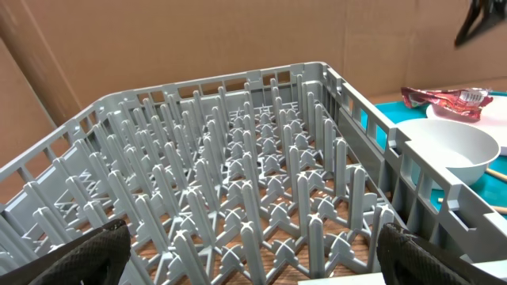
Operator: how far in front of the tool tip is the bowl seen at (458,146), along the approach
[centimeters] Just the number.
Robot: 25
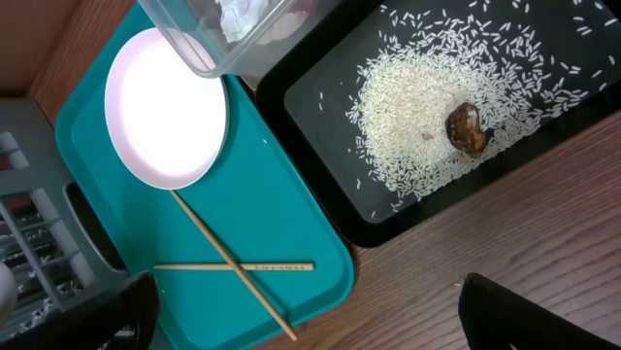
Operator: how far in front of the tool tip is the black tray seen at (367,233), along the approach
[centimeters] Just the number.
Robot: 19
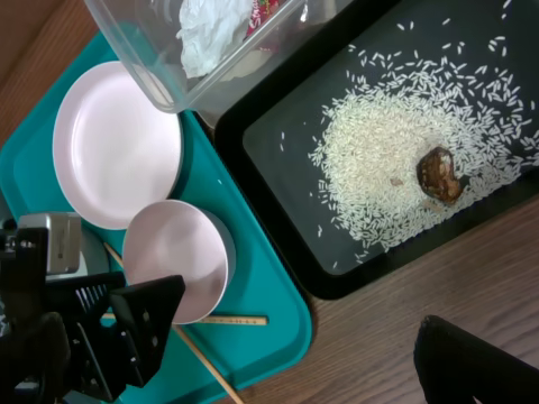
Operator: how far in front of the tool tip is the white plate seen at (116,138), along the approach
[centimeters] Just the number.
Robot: 34
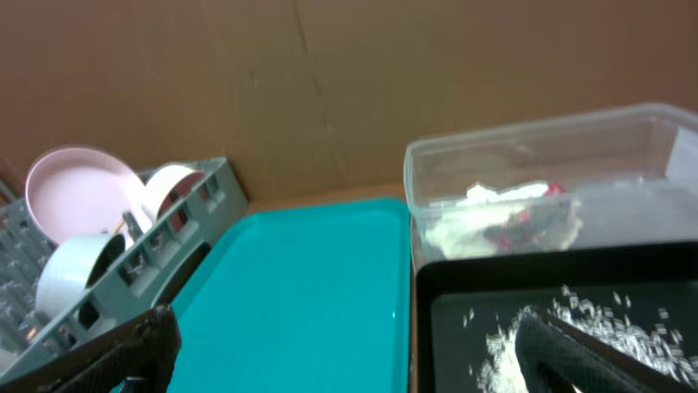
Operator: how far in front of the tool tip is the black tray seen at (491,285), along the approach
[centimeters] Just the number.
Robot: 22
